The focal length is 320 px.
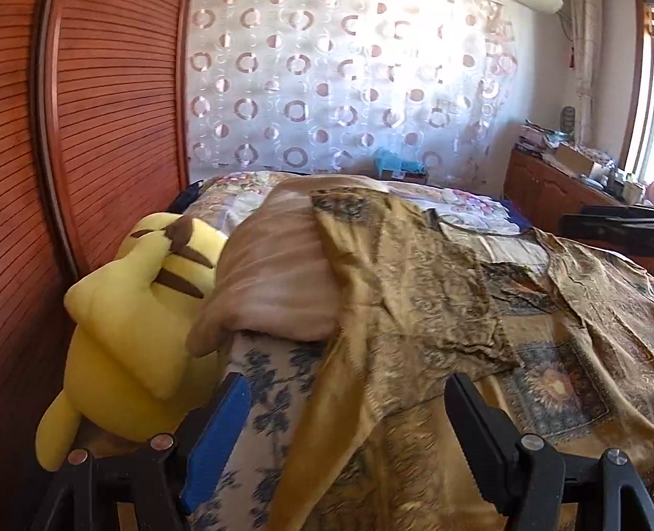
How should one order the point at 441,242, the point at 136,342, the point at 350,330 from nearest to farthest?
the point at 350,330, the point at 136,342, the point at 441,242

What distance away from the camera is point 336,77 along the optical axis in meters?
1.76

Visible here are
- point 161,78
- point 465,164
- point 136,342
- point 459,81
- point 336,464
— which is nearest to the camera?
point 336,464

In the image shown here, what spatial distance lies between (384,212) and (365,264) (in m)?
0.09

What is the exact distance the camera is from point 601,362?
0.670ft

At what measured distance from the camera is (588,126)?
4.941ft

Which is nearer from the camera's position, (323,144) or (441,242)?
(441,242)

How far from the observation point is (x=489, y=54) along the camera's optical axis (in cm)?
162.8

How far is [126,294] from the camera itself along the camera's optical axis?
0.32m

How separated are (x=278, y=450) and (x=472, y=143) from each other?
2.29m

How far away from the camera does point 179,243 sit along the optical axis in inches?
17.41

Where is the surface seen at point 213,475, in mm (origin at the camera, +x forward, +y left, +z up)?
(71, 32, -56)

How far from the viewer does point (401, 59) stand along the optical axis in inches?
66.80

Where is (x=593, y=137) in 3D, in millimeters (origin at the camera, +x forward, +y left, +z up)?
(1511, -1796, 955)

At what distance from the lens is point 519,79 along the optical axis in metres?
1.71

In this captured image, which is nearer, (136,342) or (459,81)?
(136,342)

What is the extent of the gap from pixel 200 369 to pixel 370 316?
22.6cm

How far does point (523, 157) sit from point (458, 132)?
51.8 centimetres

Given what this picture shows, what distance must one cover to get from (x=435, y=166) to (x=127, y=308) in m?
2.12

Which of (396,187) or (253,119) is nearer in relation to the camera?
(396,187)

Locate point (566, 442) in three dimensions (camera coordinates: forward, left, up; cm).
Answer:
(14.0, -15.4, -11.0)

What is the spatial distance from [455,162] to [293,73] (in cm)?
122.8

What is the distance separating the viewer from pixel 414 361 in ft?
0.66
